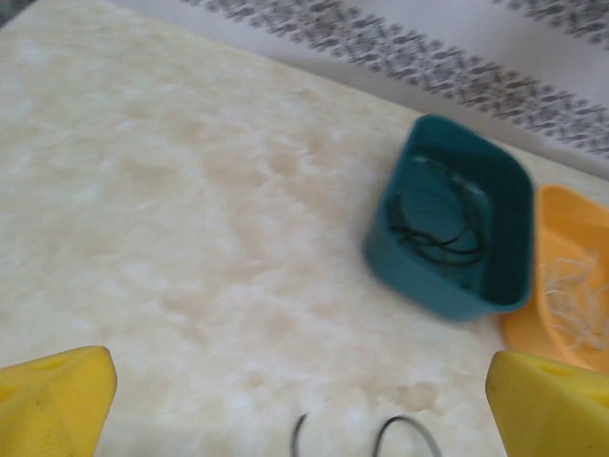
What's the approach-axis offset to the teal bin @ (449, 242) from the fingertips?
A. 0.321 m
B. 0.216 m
A
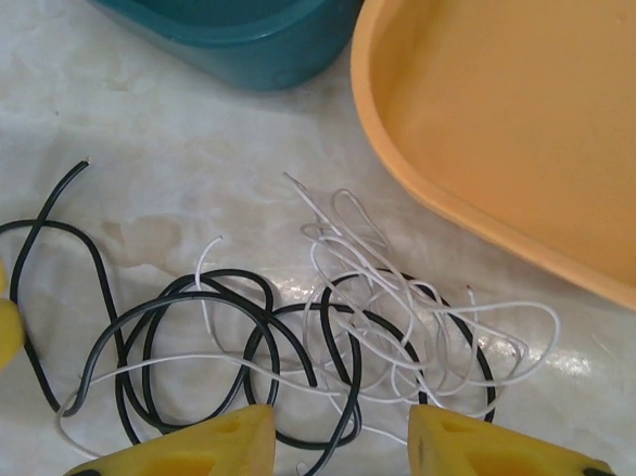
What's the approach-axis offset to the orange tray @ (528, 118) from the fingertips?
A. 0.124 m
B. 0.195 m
A
